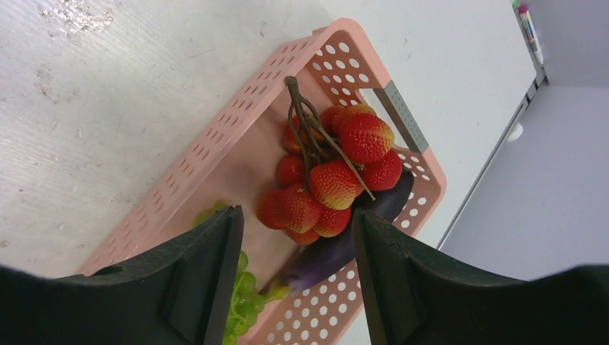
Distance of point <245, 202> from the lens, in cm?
29.1cm
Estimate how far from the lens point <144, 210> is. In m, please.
0.215m
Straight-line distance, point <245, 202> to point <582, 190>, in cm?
49.6cm
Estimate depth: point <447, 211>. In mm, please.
481mm
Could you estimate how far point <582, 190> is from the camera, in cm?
45.6cm
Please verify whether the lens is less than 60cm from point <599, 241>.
Yes
